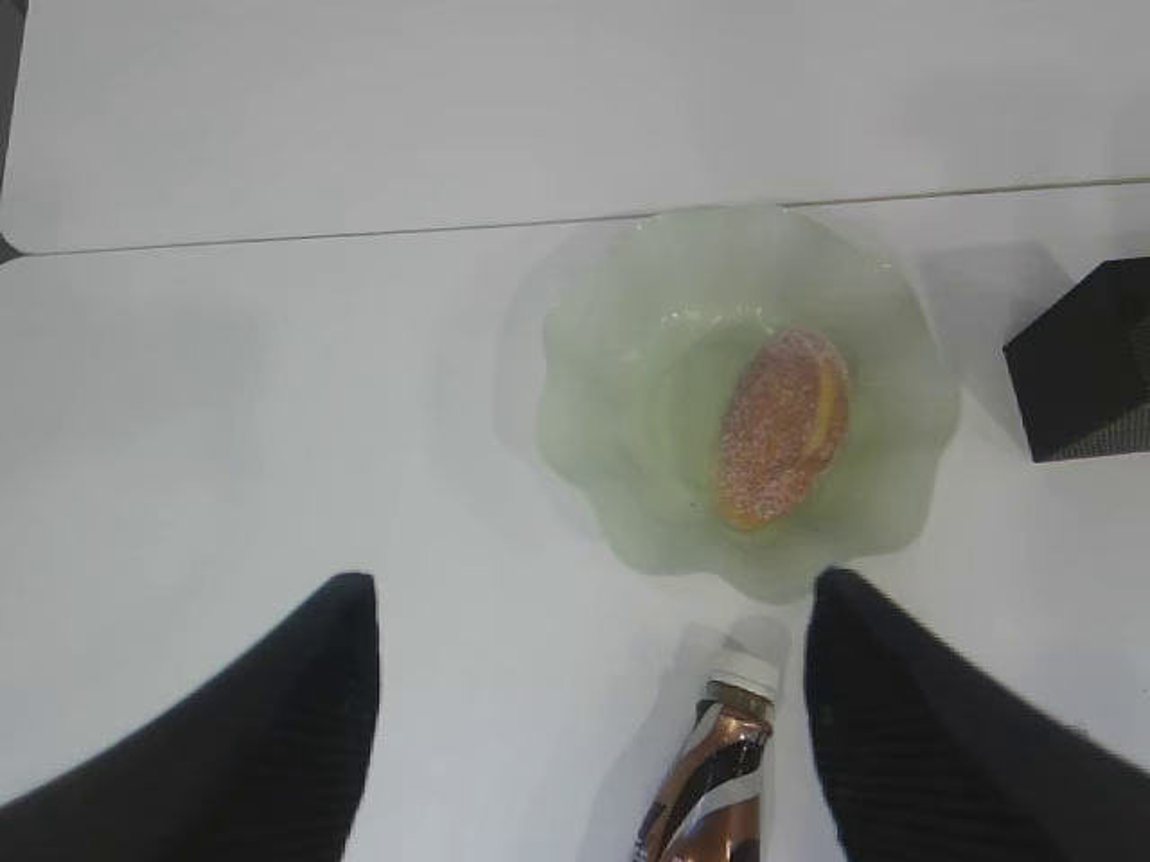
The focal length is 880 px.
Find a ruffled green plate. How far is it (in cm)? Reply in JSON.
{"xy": [649, 342], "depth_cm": 51.8}
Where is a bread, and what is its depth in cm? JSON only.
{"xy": [784, 422], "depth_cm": 44.5}
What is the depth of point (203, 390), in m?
0.522
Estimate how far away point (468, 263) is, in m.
0.546
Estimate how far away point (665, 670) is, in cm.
46.8
